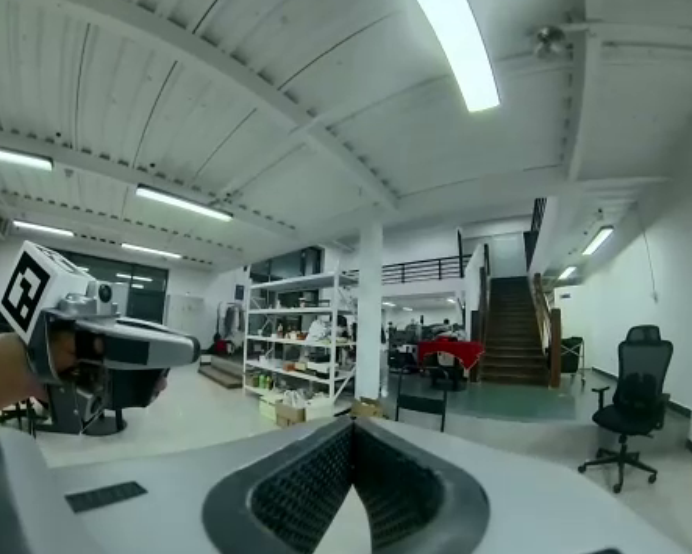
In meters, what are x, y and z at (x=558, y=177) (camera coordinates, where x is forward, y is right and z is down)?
(1.841, 2.150, -1.091)

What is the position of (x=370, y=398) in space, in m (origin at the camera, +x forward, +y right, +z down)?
(2.556, 0.290, 1.442)

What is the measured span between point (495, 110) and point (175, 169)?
323.3 centimetres

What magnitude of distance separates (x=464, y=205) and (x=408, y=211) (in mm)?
692

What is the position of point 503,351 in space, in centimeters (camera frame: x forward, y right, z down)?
(394.1, 311.6, 142.9)

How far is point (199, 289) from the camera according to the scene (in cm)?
576.2

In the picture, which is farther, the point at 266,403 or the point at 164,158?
the point at 266,403

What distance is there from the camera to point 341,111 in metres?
1.724

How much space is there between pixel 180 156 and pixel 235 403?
10.878 feet

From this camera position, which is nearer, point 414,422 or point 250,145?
point 250,145

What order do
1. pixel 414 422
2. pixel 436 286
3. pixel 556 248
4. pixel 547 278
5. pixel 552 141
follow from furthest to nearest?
pixel 436 286 → pixel 547 278 → pixel 556 248 → pixel 414 422 → pixel 552 141

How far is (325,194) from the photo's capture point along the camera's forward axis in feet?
9.824

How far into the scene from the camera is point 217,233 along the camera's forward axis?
14.187 feet

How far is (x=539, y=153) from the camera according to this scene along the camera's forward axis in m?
1.770

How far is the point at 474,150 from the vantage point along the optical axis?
1968 millimetres

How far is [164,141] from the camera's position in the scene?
1.887 m

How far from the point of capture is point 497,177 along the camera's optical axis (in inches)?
88.38

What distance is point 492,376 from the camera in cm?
348.5

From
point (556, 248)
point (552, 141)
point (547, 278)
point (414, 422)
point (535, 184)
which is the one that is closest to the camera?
point (552, 141)

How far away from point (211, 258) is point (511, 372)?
6821 millimetres

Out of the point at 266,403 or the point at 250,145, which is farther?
the point at 266,403

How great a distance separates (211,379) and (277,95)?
4.975 m

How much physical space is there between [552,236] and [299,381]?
475.7 centimetres
